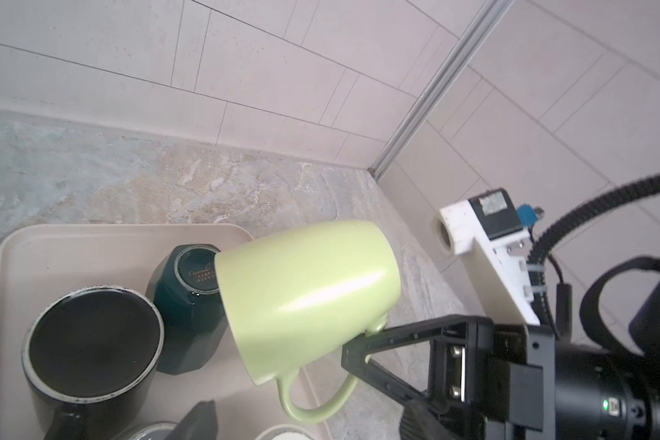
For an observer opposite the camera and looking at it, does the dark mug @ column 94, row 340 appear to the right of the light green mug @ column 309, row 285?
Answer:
Yes.
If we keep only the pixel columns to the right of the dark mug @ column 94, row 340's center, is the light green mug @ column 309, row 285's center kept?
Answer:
Yes.
